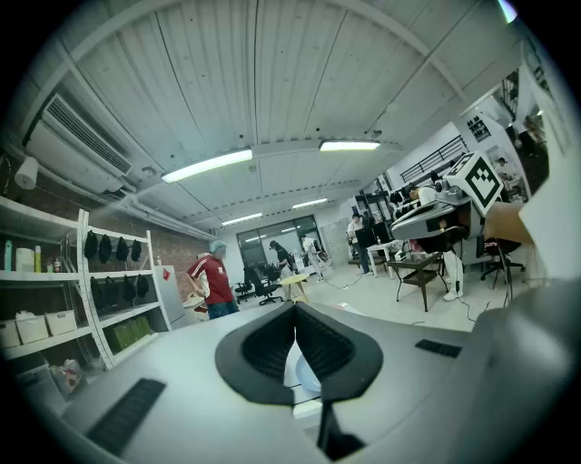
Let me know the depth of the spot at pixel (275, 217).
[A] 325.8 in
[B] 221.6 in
B
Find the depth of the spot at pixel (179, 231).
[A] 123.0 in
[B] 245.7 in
A
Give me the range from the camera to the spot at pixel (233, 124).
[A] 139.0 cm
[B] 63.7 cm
A
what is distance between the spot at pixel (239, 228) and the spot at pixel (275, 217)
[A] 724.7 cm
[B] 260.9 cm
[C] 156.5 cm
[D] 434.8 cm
C
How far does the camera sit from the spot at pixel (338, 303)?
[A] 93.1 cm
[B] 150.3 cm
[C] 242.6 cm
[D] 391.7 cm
C
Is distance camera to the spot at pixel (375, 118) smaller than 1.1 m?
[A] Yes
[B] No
B
